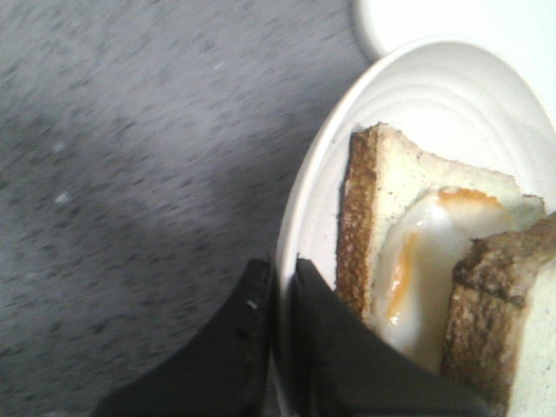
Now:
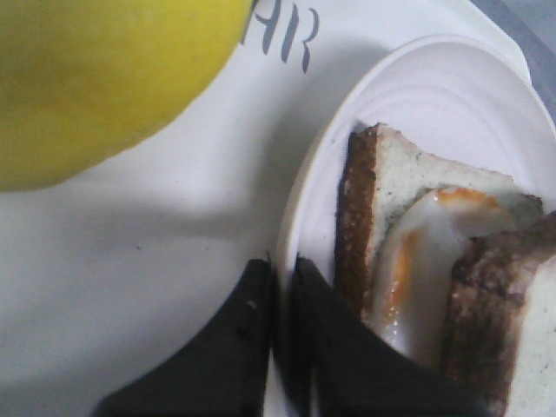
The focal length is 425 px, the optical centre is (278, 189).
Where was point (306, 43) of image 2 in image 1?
out of view
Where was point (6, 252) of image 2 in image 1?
out of view
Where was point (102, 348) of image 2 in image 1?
out of view
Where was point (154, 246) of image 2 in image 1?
out of view
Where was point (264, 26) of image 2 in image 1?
out of view
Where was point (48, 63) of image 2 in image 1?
out of view
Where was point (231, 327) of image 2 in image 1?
on the gripper
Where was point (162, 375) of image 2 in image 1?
on the gripper
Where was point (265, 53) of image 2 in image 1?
out of view
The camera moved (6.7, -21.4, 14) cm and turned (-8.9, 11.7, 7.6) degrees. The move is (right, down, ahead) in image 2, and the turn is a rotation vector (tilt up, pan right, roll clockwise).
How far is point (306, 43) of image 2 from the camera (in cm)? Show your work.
Same point in image 1: out of view, so can't triangulate
Estimated depth: about 18.2 cm
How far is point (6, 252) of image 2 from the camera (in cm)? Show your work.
Same point in image 1: out of view, so can't triangulate
Estimated depth: about 10.3 cm
